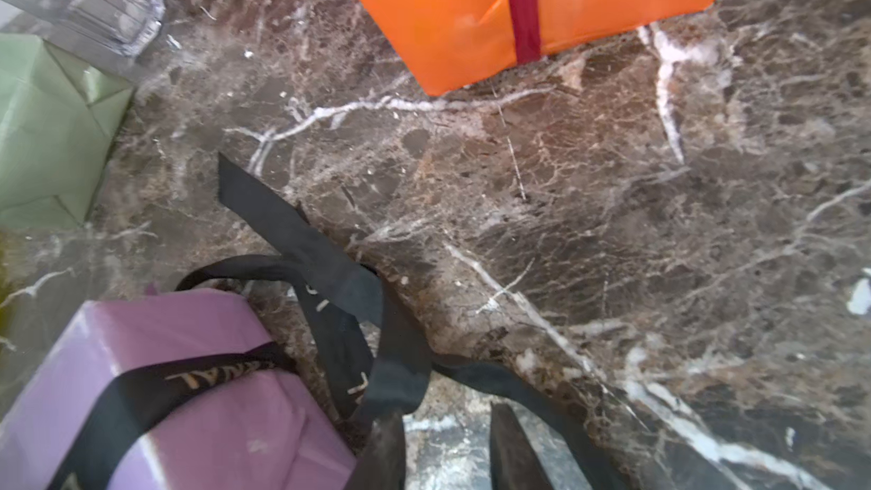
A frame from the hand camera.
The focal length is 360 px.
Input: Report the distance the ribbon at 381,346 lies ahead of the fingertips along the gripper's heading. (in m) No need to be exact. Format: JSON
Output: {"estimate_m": 0.04}
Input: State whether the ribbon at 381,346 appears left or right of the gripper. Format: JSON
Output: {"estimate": "left"}
